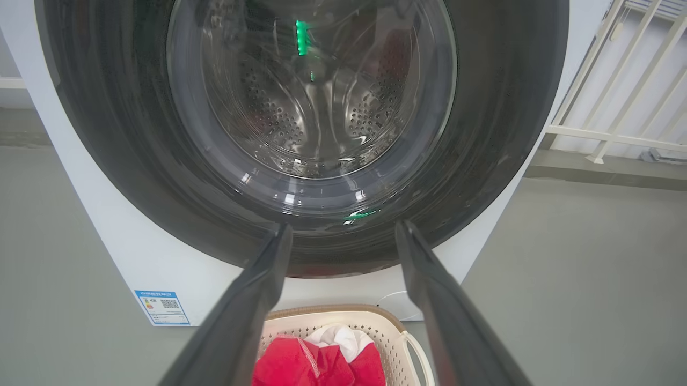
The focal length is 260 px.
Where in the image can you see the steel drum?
(316, 107)

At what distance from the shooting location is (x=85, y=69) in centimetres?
23.3

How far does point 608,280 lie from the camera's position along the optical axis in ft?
2.441

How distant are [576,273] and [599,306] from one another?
4.55 inches

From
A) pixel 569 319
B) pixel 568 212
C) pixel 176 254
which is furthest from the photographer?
pixel 568 212

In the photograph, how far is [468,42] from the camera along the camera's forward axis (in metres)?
0.255

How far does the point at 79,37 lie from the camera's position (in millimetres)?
220

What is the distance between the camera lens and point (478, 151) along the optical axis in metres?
0.306

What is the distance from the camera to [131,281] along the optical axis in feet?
1.435

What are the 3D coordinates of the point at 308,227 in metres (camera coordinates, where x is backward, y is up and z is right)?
(-0.371, -0.059, -0.045)

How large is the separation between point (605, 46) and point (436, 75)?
1.479 metres

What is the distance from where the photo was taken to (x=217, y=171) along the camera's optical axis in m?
0.339

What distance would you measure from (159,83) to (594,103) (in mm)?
1810

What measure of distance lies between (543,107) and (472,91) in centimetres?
7.5

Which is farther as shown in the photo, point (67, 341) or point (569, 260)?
point (569, 260)

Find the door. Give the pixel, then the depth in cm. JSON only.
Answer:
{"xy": [509, 107], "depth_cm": 27.7}

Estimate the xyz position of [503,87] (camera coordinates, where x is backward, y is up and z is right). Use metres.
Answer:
(-0.269, 0.101, 0.168)

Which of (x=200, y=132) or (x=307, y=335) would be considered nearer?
(x=200, y=132)

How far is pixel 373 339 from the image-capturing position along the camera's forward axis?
1.484 feet
